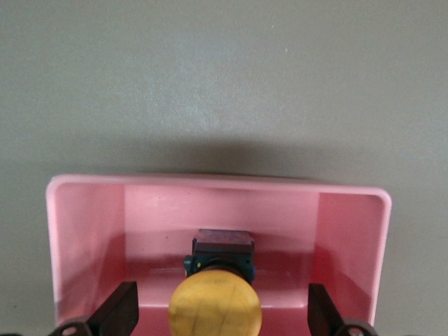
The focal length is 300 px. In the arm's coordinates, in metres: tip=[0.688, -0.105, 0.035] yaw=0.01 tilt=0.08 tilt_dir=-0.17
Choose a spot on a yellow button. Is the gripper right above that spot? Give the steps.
Yellow button: at (215, 318)
Spot straight below the gripper: (225, 291)
Gap right in the picture ≈ -0.006 m
Gap up in the picture ≈ 0.014 m (measured parallel to the ground, though from here the point appears below the landing spot)
Picture right, in the arm's axes = (cos(yaw), sin(yaw)) = (cos(0.01), sin(0.01)) = (1.000, 0.010)
Picture up, in the arm's axes = (-sin(yaw), cos(yaw)) = (-0.010, 1.000)
Move = gap right × picture right + gap up × picture up = -0.006 × (1.000, 0.010) + 0.014 × (-0.010, 1.000) = (-0.006, 0.014) m
Target = tip + move = (0.688, -0.105) + (-0.006, 0.014) = (0.682, -0.091) m
Distance to move = √((-0.006)² + 0.014²) = 0.015 m
Lined up (within 0.02 m)? 0.015 < 0.02, so yes
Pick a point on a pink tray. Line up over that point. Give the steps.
Pink tray: at (220, 194)
Spot straight below the gripper: (225, 291)
Gap right in the picture ≈ -0.001 m
Gap up in the picture ≈ 0.050 m
Picture right, in the arm's axes = (cos(yaw), sin(yaw)) = (cos(0.01), sin(0.01)) = (1.000, 0.010)
Picture up, in the arm's axes = (-sin(yaw), cos(yaw)) = (-0.010, 1.000)
Move = gap right × picture right + gap up × picture up = -0.001 × (1.000, 0.010) + 0.050 × (-0.010, 1.000) = (-0.002, 0.050) m
Target = tip + move = (0.688, -0.105) + (-0.002, 0.050) = (0.686, -0.055) m
Distance to move = √((-0.002)² + 0.050²) = 0.050 m
Lined up already (within 0.02 m)? 0.050 ≥ 0.02, so no
